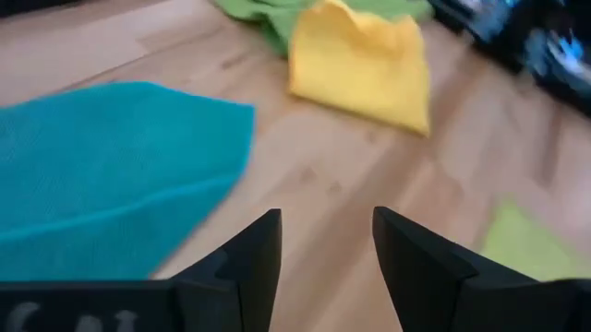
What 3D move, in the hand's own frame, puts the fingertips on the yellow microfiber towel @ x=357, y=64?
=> 0.053 m right, 0.052 m up and 0.245 m forward
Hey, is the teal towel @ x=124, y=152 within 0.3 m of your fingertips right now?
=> yep
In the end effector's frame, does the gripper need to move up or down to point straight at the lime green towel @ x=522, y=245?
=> down
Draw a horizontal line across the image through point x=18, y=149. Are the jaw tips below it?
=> yep
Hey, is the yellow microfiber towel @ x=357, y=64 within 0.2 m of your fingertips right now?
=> nope
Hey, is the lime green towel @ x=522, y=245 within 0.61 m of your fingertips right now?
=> yep
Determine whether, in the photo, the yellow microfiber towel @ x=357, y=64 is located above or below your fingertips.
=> above
